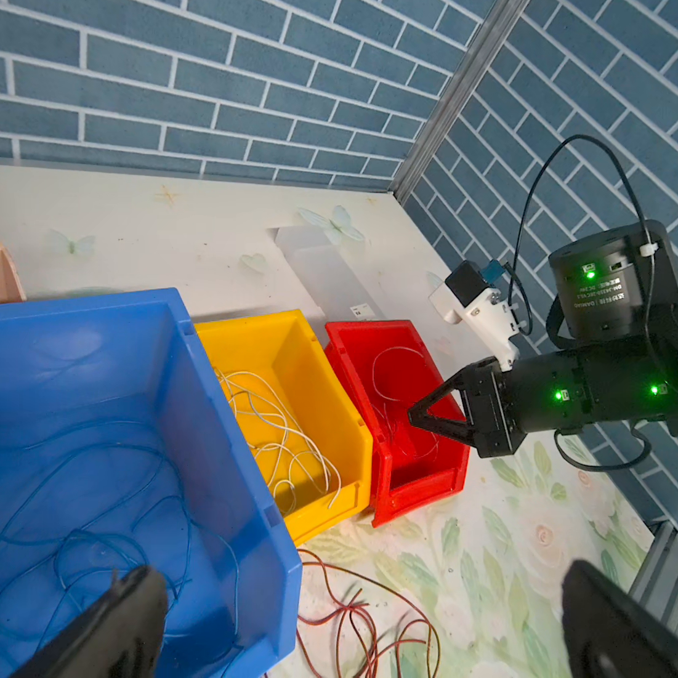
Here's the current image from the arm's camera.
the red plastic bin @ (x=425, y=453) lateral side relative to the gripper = right
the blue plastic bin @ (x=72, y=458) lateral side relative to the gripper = left
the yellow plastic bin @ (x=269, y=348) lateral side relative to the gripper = left
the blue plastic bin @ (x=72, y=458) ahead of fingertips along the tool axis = 6.7 inches
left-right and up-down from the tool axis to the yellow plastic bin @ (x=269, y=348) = 3.5 inches to the left, then 4.2 inches down
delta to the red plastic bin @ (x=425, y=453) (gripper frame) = 2.8 inches to the right, then 8.9 inches down, then 11.4 inches forward
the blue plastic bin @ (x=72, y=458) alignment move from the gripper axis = 8.3 inches to the left, then 4.9 inches down
